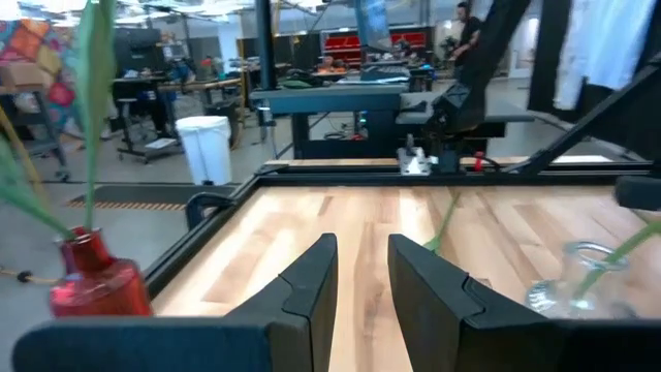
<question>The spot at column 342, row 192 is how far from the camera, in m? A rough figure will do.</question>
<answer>0.61 m</answer>
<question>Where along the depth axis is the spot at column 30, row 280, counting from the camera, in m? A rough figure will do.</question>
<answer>1.81 m</answer>
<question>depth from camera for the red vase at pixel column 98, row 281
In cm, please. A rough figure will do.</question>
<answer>24 cm</answer>
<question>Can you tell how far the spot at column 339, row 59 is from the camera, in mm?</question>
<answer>5957 mm</answer>
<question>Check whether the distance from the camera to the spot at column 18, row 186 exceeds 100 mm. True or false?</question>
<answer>true</answer>
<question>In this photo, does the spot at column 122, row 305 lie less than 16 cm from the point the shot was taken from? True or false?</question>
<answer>false</answer>
